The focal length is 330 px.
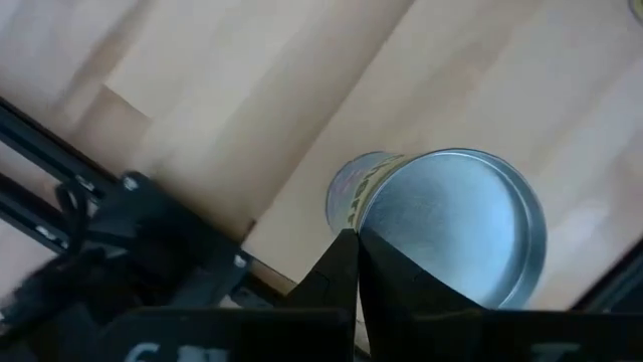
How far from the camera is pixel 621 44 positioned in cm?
23.2

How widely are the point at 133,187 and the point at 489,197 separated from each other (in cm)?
24.3

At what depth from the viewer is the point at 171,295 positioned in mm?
256

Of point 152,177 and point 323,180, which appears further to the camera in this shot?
point 152,177

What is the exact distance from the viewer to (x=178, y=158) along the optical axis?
0.875ft

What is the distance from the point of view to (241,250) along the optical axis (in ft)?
0.840

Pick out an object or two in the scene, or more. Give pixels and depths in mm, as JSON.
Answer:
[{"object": "silver-topped can", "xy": [448, 226], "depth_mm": 128}]

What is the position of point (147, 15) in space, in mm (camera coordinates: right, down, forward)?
(-133, -126, 242)

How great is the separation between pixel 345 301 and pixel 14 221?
30.4 centimetres

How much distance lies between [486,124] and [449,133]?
0.029 meters

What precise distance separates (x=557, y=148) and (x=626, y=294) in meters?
0.200

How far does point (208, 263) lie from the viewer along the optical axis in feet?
0.857

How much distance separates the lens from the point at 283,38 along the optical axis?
0.833 feet

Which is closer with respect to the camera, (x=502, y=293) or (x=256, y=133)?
(x=502, y=293)

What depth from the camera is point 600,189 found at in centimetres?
30.6

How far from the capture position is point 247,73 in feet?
0.844

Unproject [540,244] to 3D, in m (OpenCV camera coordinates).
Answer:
(0.087, 0.025, 0.130)

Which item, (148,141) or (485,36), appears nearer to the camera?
(485,36)
